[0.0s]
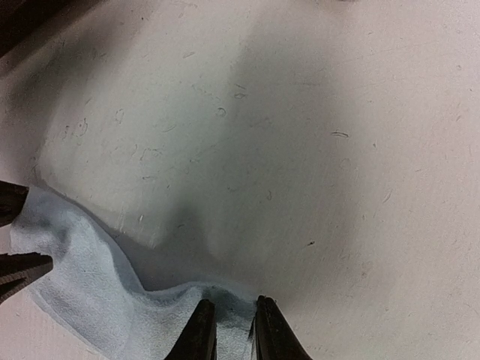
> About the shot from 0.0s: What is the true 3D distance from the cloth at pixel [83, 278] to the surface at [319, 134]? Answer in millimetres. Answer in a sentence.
A straight line from the cloth at pixel [83, 278] to the surface at [319, 134] would be 123mm long.
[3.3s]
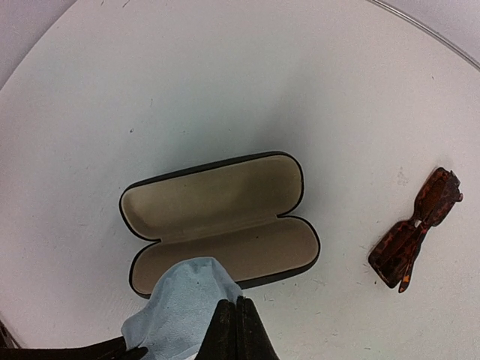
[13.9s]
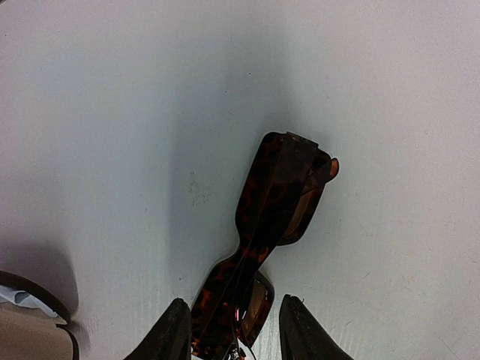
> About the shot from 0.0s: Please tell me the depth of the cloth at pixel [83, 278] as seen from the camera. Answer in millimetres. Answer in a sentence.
The range from the camera to the cloth at pixel [83, 278] is 102mm.
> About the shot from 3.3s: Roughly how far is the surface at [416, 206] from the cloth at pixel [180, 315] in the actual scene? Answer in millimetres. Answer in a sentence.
The cloth at pixel [180, 315] lies at a distance from the surface at [416, 206] of about 247mm.
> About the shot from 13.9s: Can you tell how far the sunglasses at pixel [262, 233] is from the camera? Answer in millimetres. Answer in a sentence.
From where the picture was taken, the sunglasses at pixel [262, 233] are about 129mm away.
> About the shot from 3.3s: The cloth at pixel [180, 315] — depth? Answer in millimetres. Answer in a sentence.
Relative to the camera, the cloth at pixel [180, 315] sits at a depth of 116mm.
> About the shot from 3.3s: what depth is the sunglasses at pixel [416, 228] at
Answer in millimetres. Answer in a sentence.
The distance between the lens and the sunglasses at pixel [416, 228] is 200mm.
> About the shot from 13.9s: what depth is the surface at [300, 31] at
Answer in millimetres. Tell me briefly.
The depth of the surface at [300, 31] is 163mm.
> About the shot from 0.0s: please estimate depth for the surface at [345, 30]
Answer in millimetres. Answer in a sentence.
The surface at [345, 30] has a depth from the camera of 95mm.
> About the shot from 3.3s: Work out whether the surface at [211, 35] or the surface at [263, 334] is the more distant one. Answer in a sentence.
Of the pair the surface at [211, 35] and the surface at [263, 334], the one farther out is the surface at [211, 35].
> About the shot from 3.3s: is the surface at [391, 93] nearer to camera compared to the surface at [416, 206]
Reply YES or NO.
NO
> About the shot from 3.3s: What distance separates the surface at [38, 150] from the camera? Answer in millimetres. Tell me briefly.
The surface at [38, 150] appears at a camera distance of 278mm.
